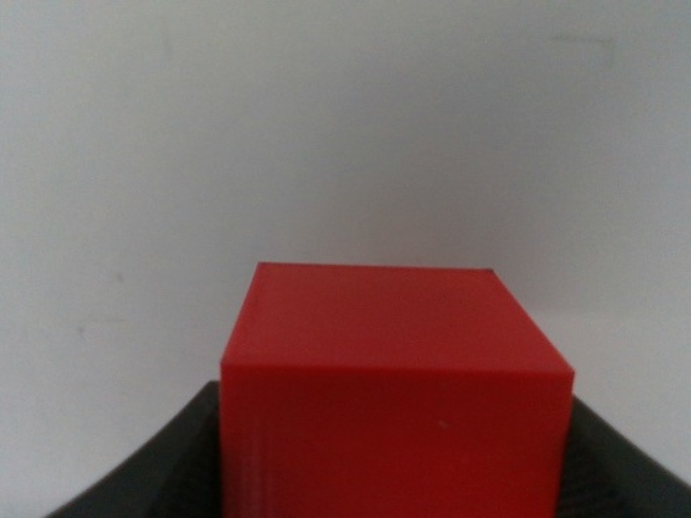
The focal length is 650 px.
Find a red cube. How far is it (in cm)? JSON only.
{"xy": [399, 379], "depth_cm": 9.9}
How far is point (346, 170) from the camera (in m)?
0.175
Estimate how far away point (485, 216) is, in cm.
17.5
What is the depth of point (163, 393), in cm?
18.5
